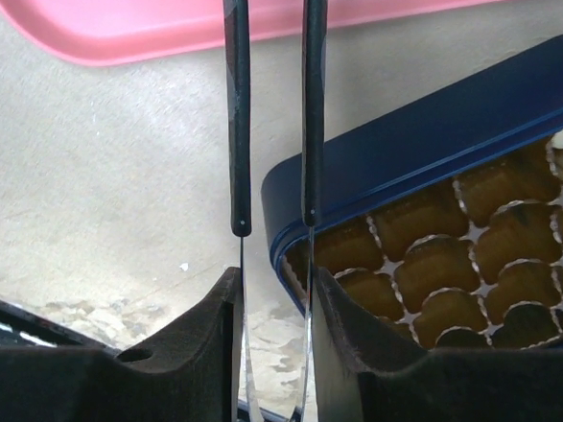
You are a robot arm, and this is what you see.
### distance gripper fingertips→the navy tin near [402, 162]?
7.6 cm

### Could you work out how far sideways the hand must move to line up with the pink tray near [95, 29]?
left 7.5 cm

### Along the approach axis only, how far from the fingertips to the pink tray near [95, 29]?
8.8 cm

